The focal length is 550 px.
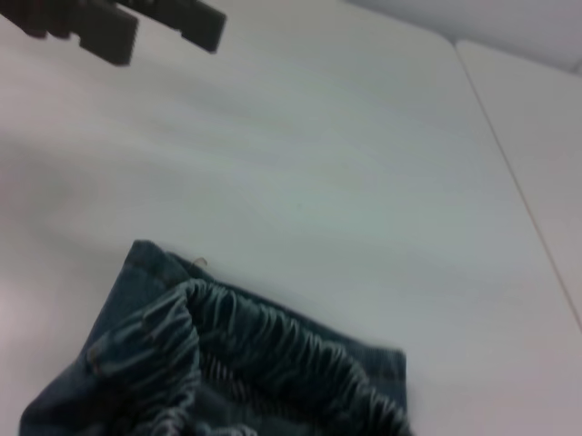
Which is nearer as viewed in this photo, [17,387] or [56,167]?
[17,387]

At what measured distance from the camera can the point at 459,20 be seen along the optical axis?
67.9cm

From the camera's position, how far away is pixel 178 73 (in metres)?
0.46

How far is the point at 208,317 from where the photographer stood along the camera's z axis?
0.24 m

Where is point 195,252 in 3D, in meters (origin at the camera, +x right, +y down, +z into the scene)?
(-0.063, 0.021, 0.341)

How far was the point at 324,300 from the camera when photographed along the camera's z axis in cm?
34.9

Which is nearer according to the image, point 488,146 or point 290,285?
point 290,285

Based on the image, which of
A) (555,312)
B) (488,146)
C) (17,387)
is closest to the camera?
(17,387)

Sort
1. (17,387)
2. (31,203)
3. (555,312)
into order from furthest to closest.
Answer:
(555,312) > (31,203) > (17,387)

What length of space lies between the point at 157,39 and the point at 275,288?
0.27 metres

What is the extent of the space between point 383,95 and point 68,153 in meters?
0.30

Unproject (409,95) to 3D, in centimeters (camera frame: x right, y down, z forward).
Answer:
(11.4, -12.5, 55.9)

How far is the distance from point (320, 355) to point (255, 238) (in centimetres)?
13.3

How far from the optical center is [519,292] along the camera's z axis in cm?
41.5

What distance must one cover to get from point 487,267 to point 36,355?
0.31 meters

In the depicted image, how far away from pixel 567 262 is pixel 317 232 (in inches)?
8.72

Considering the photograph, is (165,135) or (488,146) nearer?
(165,135)

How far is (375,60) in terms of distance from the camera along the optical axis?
58.6 centimetres

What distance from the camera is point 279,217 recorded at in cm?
38.5

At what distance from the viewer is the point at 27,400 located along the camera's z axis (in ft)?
0.85

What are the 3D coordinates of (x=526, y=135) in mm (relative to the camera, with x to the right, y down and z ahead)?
(239, -87, 579)

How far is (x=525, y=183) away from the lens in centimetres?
51.7

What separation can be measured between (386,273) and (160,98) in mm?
220
